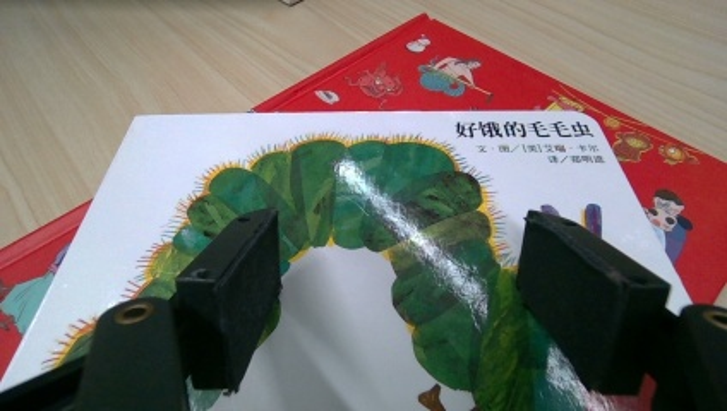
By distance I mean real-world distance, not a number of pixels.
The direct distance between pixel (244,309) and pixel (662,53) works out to twenty-five centimetres.
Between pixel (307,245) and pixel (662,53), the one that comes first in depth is pixel (307,245).
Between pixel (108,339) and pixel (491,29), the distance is twenty-three centimetres.
